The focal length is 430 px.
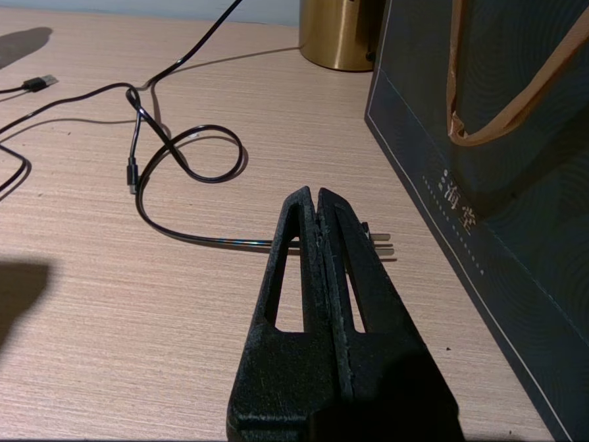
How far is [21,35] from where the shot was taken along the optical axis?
1.668ft

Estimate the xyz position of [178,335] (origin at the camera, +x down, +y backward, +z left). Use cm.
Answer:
(6.8, -24.8, 6.9)

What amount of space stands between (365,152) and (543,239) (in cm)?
19.1

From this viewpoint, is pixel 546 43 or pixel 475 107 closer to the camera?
pixel 546 43

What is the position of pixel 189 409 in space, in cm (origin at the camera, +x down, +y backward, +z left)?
(9.8, -21.9, 5.5)

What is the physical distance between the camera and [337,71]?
0.471m

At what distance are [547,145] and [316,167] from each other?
0.623 feet

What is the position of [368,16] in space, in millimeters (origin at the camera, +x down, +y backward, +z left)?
(-208, -429, -76)

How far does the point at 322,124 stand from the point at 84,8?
15.91 inches

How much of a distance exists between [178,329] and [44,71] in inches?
14.41

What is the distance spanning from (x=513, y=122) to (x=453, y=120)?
0.173ft

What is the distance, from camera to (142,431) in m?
0.211

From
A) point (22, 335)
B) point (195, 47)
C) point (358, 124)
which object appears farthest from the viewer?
point (195, 47)

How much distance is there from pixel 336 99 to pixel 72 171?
0.257m

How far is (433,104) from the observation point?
28.4 cm

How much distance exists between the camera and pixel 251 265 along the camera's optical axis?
286 mm

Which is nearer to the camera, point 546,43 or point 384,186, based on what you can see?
point 546,43

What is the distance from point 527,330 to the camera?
227 mm

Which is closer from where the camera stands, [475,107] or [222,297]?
[475,107]

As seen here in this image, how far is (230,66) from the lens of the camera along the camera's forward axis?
47.3 centimetres

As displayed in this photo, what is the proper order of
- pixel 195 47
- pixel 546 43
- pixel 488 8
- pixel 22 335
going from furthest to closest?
pixel 195 47 > pixel 22 335 > pixel 488 8 > pixel 546 43

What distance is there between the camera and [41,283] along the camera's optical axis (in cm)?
26.8

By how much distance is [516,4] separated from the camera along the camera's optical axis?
0.194m
